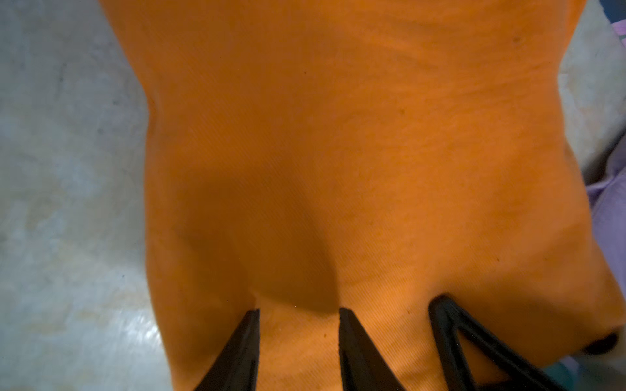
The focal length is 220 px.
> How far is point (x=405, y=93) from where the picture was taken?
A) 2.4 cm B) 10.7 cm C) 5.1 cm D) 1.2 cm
B
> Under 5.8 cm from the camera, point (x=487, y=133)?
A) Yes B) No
B
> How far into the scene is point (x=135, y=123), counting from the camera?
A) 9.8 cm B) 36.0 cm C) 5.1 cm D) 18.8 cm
A
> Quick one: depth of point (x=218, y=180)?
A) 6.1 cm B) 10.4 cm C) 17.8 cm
B
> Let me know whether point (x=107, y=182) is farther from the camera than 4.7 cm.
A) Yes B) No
A
